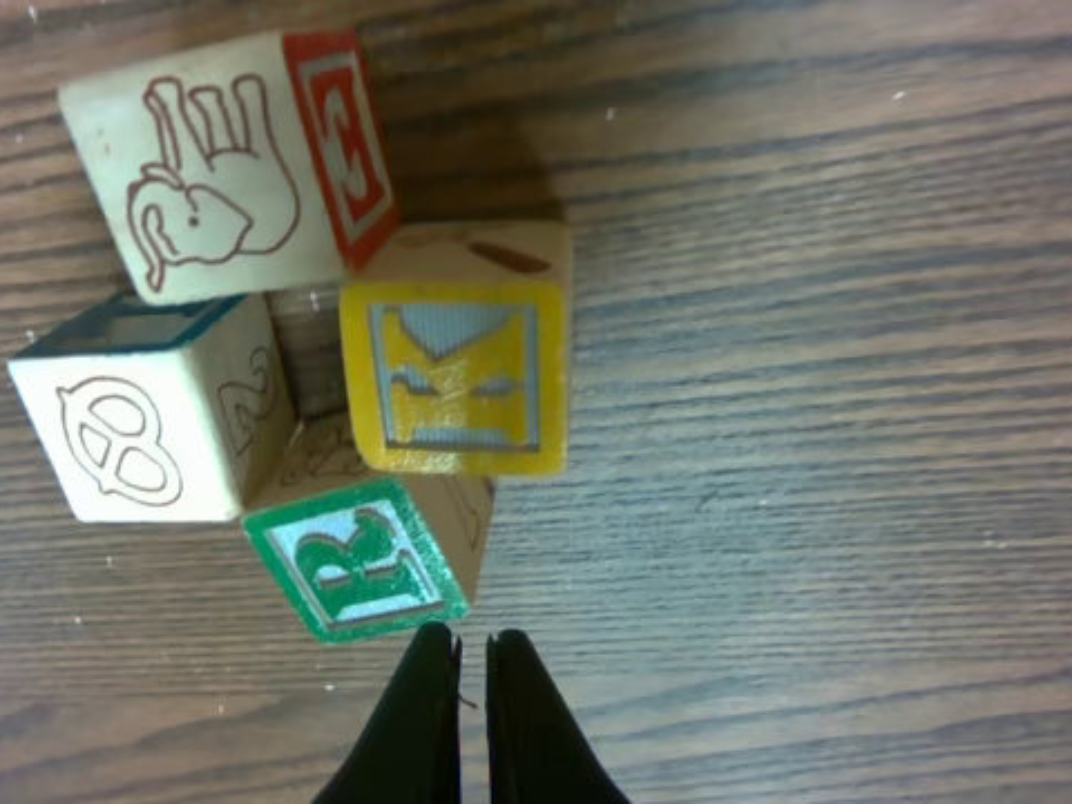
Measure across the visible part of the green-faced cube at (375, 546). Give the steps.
True span ≈ 3.8 cm
Endpoints: (263, 494), (474, 592)
Span in the image = √((474 − 263)² + (592 − 494)²) = 233 px
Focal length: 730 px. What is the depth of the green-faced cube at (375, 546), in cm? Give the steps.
Distance = focal length × true span / span in the image = 730 × 3.8 / 233 = 11.9 cm
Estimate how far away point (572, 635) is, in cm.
16.0
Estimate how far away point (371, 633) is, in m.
0.124
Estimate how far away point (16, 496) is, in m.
0.160
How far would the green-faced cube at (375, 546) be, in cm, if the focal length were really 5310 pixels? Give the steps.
Distance = focal length × true span / span in the image = 5310 × 3.8 / 233 = 86.6 cm
